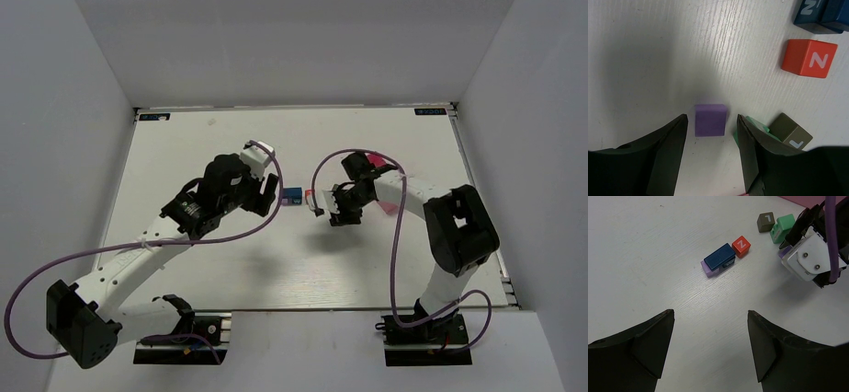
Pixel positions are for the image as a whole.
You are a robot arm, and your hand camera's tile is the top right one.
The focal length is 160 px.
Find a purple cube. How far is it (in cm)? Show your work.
Location: (710, 119)
Edge pixels: (711, 104), (711, 136)
Size in the image = 136 - 104 = 32 px
Actual size ≈ 3.1 cm
Distance from the camera = focal length * actual size / size in the image = 160 * 3.1 / 32 = 15.5 cm
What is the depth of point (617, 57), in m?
0.132
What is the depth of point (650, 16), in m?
0.127
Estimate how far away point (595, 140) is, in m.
0.155
